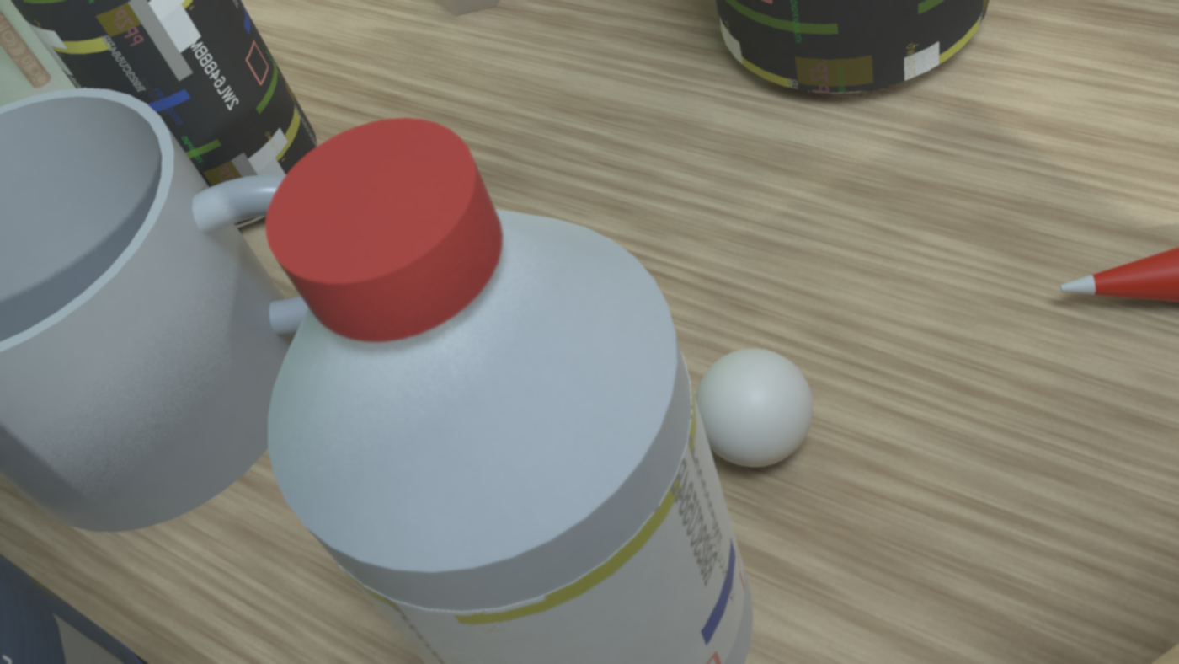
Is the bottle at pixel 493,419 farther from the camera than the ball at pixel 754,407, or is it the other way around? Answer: ball
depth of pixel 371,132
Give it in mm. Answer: 171
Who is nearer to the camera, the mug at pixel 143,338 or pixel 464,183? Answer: pixel 464,183
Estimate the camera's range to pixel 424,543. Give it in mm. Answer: 176
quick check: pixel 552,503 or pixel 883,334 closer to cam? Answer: pixel 552,503
